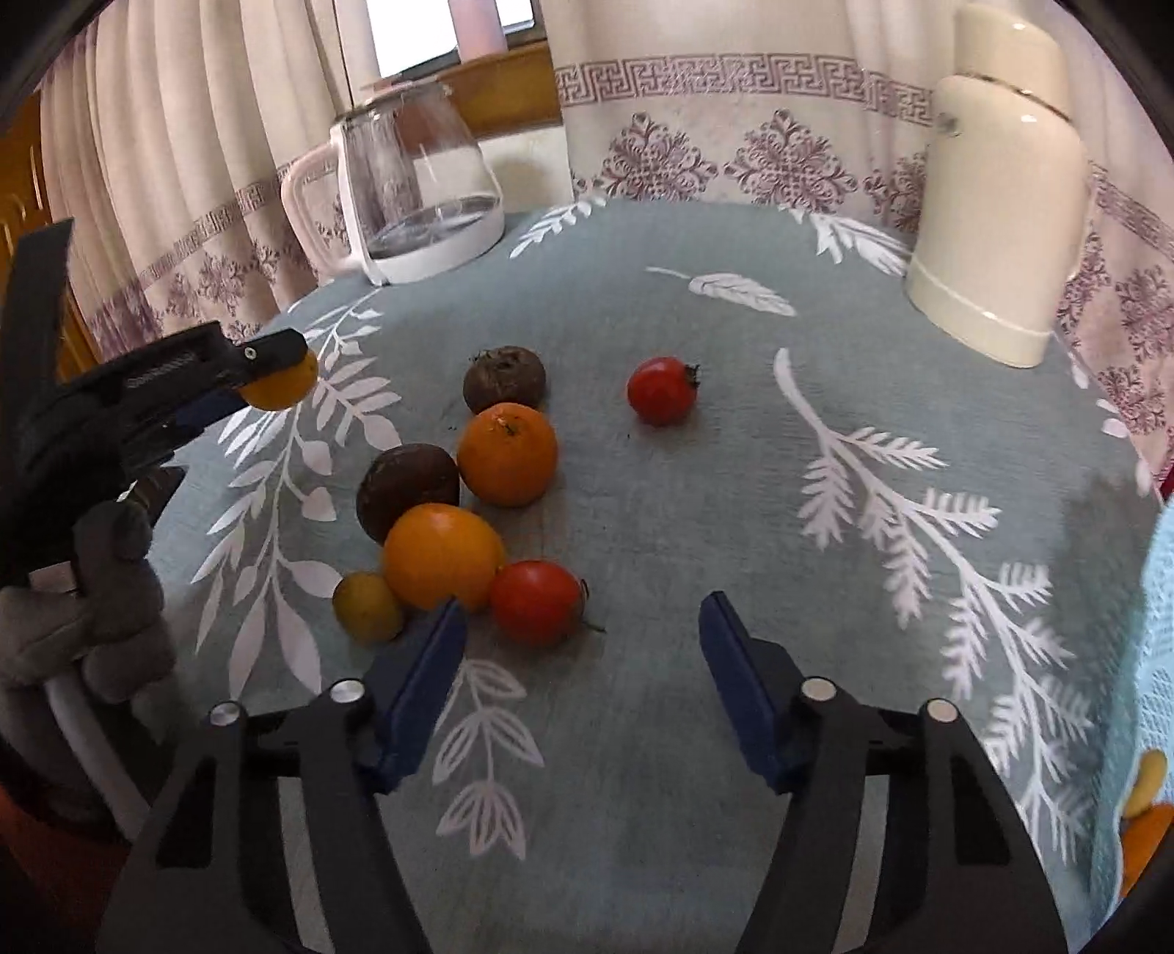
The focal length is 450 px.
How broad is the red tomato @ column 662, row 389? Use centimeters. 2.9 centimeters
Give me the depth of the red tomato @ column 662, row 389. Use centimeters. 17.8 centimeters
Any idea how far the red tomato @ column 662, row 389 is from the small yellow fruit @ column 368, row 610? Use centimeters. 13.7 centimeters
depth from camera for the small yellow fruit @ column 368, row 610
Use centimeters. 13.2 centimeters
